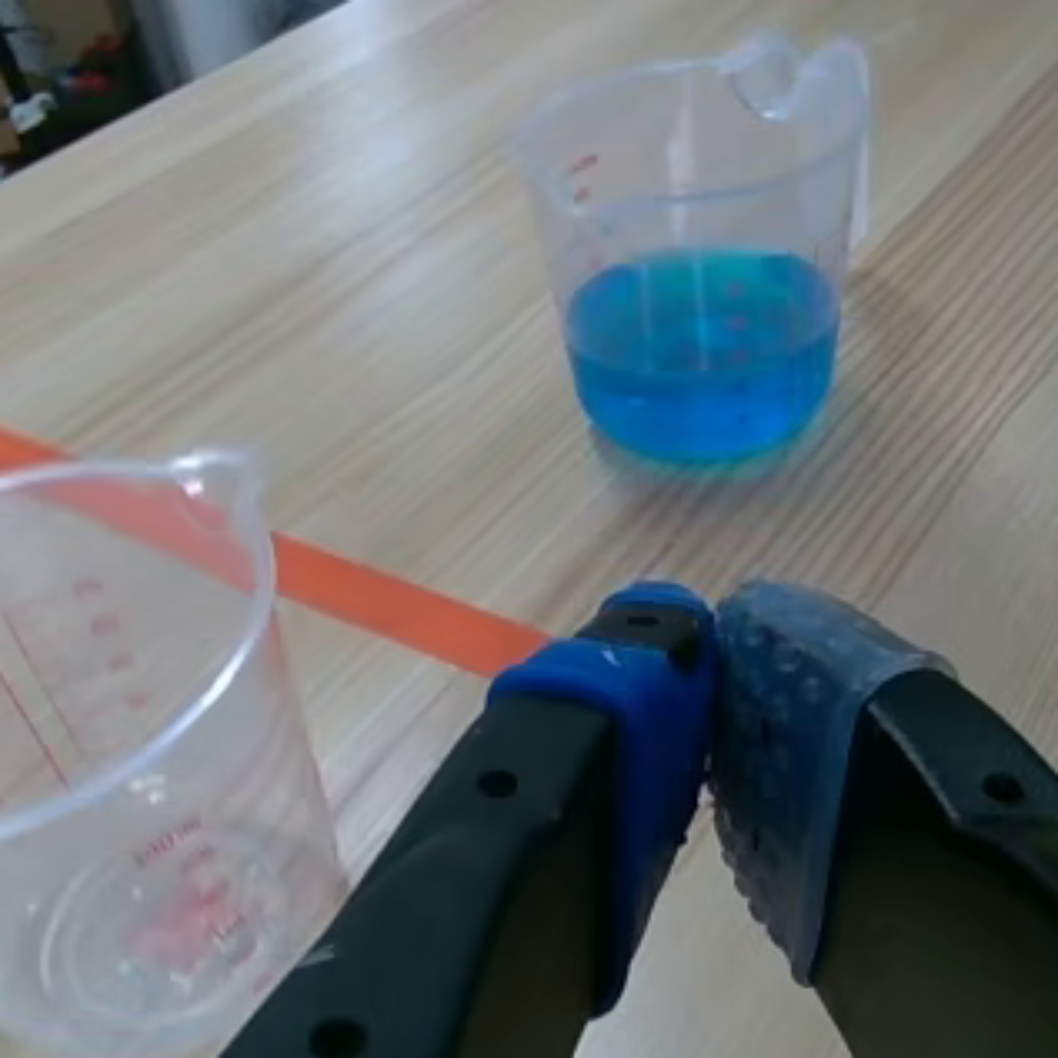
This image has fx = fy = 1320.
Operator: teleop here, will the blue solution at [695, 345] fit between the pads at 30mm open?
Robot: no
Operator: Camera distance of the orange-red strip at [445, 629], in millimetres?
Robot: ~336mm
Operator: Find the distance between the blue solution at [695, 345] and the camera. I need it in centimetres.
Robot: ~34.0cm
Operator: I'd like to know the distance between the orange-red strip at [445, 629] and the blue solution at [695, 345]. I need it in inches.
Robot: ~3.8in
